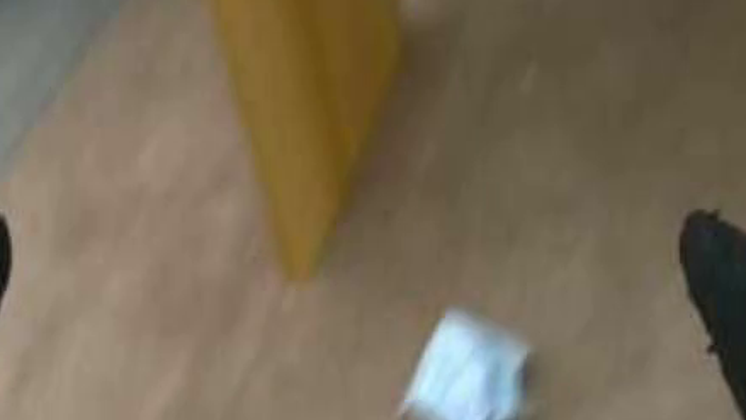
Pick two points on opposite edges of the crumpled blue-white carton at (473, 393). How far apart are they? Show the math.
True size ≈ 9.4 cm
Edge pixels: (416, 365), (518, 416)
Size in the image = sqrt((518 - 416)^2 + (416 - 365)^2) = 114 px
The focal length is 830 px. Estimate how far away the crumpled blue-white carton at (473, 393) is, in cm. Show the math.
Distance from the camera = focal length * true size / size in the image = 830 * 9.4 / 114 = 68.4 cm
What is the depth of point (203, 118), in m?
1.133
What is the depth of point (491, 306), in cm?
76.3
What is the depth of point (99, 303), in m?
0.949
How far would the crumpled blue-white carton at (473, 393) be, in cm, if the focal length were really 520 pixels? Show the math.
Distance from the camera = focal length * true size / size in the image = 520 * 9.4 / 114 = 42.9 cm
